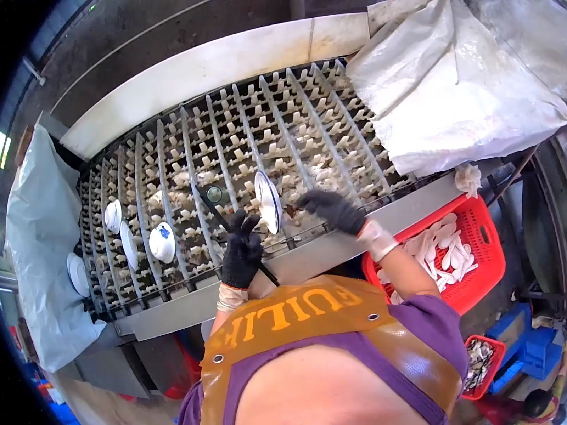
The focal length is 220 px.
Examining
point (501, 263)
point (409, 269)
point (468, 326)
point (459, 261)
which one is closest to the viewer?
point (409, 269)

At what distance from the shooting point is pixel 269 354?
182mm

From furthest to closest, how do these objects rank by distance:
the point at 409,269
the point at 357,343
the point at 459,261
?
the point at 459,261
the point at 409,269
the point at 357,343

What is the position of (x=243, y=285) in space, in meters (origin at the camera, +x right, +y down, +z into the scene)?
(-0.088, 0.152, 0.440)

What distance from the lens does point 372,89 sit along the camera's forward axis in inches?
23.99

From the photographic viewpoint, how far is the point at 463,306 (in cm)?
50.6

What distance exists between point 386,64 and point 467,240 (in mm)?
752

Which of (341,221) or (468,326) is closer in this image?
(341,221)

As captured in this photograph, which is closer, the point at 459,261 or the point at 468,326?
the point at 459,261

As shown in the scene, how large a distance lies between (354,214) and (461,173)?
0.441m

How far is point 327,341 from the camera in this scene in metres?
0.181

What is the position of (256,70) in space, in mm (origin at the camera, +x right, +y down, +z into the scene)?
(-112, -480, 625)

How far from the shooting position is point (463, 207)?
62.0cm

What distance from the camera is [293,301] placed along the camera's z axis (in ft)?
0.925

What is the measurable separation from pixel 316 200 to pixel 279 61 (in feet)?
1.739

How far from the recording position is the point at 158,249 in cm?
52.1

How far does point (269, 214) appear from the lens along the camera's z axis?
58.6 centimetres

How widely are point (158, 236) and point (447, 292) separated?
3.256ft

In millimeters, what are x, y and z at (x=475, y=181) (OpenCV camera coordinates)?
(593, -98, 479)

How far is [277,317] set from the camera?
9.98 inches

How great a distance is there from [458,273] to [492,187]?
105.3 cm

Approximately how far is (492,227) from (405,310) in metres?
0.650

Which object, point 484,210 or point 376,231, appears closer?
point 376,231
